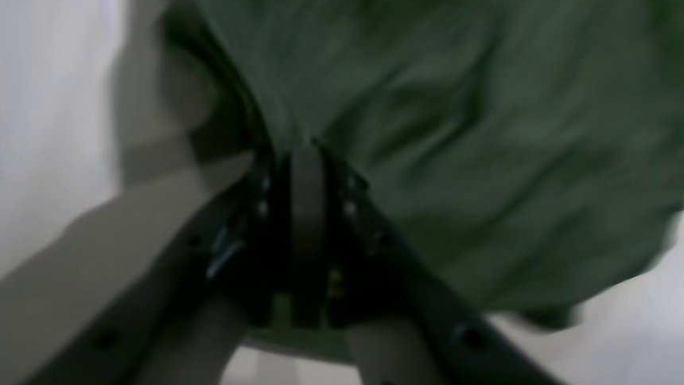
The z-distance from the camera to the spot at (483, 182) is 8 inches.
Given the spot at (513, 242) and the spot at (99, 222), the farther one from the lens is the spot at (513, 242).
The spot at (99, 222) and the spot at (246, 52) sit about 3 inches from each other.
The camera depth at the spot at (41, 244) is 5 inches.
The spot at (246, 78) has a depth from the camera of 5 inches.
Comparing the spot at (246, 52) and the spot at (365, 103), the smaller distance from the camera belongs to the spot at (246, 52).
